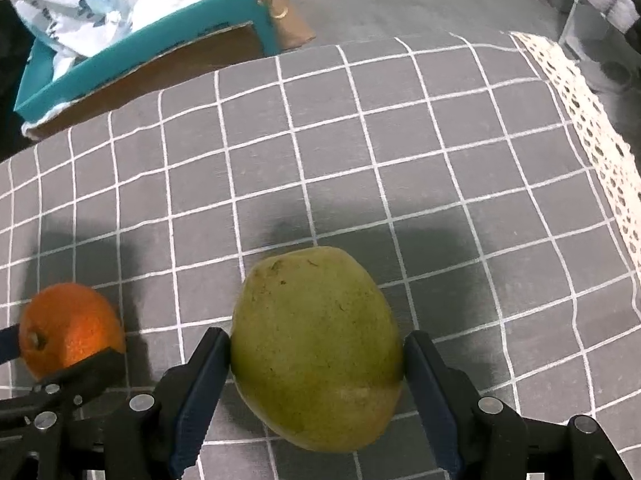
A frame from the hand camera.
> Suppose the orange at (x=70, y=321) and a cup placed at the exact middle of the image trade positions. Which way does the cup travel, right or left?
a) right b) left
b
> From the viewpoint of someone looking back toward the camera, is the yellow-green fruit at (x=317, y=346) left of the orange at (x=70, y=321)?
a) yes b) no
a
